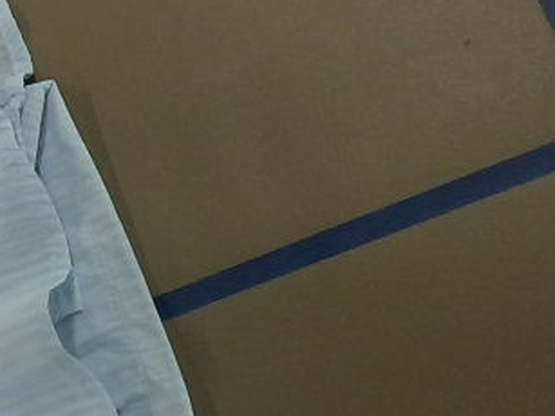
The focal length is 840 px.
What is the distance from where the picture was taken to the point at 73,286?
32.2cm

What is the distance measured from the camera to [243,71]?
32.8 centimetres

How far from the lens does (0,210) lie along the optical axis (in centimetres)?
34.0

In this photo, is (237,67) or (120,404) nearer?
(120,404)

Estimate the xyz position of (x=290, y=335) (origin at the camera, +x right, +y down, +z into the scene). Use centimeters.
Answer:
(0.4, 4.5, 29.8)

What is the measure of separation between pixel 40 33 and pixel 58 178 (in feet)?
0.226

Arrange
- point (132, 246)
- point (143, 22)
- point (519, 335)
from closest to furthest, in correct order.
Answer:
1. point (519, 335)
2. point (132, 246)
3. point (143, 22)

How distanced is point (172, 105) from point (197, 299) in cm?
7.9

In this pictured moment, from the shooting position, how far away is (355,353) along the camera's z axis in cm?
29.1

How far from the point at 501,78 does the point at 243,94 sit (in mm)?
97

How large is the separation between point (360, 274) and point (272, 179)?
0.162 ft

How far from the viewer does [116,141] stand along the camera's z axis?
1.104 feet

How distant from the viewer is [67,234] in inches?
12.97

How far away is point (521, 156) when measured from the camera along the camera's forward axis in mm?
291

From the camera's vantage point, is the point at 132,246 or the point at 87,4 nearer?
the point at 132,246

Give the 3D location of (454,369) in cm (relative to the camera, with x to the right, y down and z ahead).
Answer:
(5.9, 5.4, 28.0)

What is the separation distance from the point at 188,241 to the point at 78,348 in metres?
0.057

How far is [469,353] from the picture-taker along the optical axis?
0.919 feet

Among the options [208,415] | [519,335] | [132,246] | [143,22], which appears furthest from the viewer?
[143,22]

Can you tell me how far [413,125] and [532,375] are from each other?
9.6cm

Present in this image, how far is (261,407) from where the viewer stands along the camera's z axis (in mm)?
295

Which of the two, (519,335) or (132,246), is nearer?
(519,335)

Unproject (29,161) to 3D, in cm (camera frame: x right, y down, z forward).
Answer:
(-10.2, -1.9, 34.2)
